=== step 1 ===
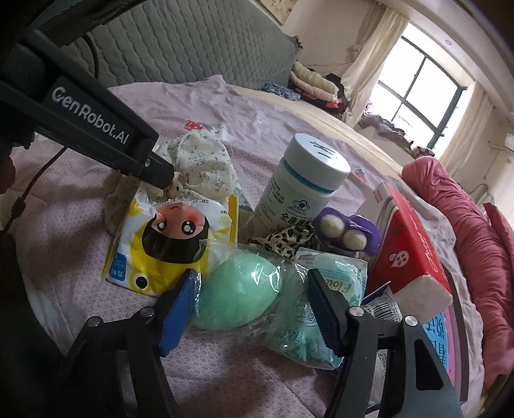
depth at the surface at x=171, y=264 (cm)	10.1
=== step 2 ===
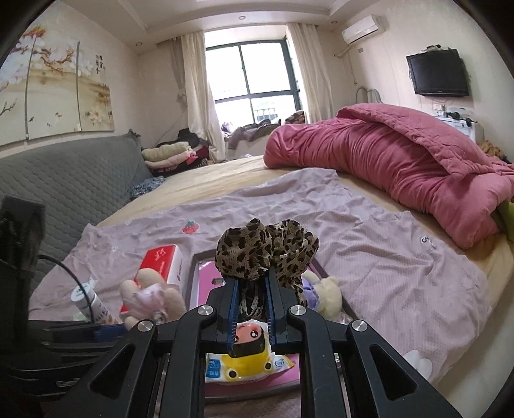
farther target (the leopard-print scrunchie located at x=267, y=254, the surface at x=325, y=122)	surface at x=325, y=122
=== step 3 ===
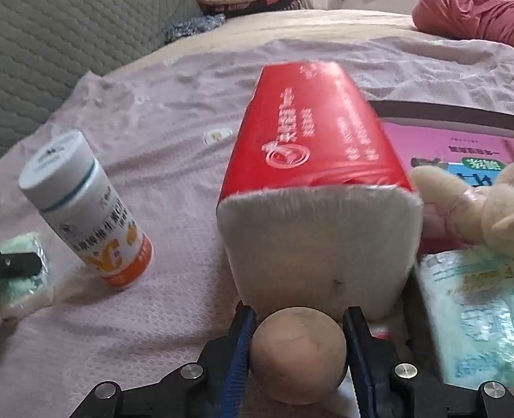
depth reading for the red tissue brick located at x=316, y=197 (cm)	9.5
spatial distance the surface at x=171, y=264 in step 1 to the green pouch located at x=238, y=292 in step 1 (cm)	4.1
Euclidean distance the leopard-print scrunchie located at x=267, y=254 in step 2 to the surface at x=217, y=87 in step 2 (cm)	385.5
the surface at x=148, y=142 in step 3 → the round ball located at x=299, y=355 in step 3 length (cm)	32.2
